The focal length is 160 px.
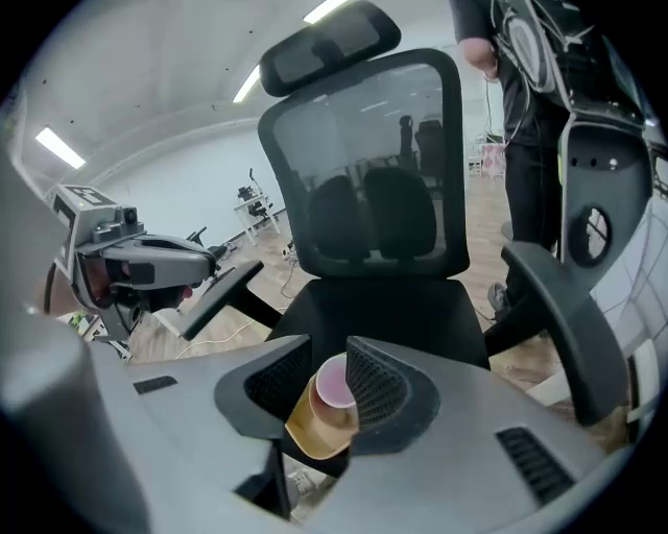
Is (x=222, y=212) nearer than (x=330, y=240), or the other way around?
(x=330, y=240)

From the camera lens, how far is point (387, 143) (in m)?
0.301

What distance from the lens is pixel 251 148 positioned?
3.697m

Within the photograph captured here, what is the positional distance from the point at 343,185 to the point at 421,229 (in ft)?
0.735

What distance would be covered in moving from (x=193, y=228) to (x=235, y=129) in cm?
296.7

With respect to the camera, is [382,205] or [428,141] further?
[382,205]

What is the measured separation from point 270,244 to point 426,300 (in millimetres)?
2675

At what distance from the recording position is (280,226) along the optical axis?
11.245ft

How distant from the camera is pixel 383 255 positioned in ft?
1.395

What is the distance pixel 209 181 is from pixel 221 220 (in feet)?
3.506

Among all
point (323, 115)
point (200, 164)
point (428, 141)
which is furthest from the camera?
point (200, 164)

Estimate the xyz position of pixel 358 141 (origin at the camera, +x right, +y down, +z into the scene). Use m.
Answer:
(0.066, -0.294, 0.328)

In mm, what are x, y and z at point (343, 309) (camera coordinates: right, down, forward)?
(35, 126, 419)

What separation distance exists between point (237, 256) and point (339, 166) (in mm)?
3045

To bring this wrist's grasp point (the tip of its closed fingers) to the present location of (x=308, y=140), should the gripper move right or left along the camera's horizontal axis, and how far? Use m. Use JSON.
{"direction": "left", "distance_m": 0.055}

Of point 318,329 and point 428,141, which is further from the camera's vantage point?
point 318,329

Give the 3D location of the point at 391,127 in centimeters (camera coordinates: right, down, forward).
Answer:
(13.5, -30.1, 27.9)

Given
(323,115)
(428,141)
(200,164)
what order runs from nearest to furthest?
(428,141), (323,115), (200,164)

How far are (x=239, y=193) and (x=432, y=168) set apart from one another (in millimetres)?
4731

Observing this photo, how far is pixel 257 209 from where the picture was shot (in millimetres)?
3969

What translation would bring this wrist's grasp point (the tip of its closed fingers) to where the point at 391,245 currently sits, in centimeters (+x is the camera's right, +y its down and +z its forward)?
(16.7, -9.8, 29.5)

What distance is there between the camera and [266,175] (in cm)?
419.6

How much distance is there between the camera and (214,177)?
129.11 inches

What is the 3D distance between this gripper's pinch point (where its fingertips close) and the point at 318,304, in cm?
36.2

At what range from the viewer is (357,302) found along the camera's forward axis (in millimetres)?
421

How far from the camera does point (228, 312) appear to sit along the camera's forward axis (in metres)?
1.433

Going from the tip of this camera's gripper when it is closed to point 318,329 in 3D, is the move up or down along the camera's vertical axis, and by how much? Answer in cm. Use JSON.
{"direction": "down", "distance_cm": 11.7}
